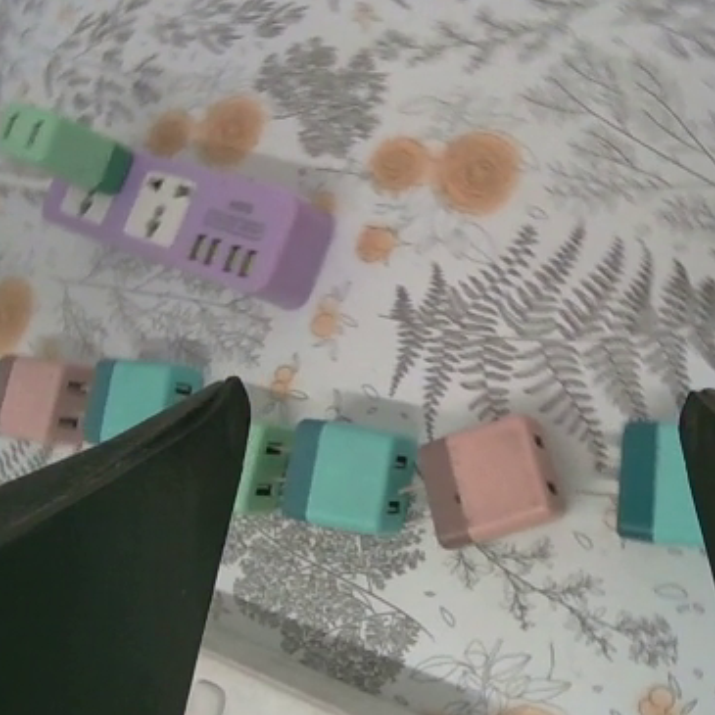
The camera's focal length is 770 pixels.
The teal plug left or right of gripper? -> Left.
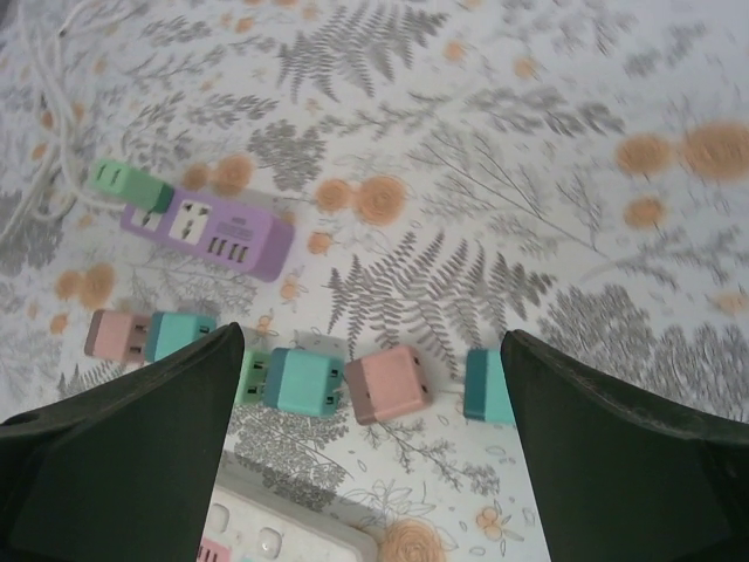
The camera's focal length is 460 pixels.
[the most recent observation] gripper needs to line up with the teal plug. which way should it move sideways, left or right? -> Left.
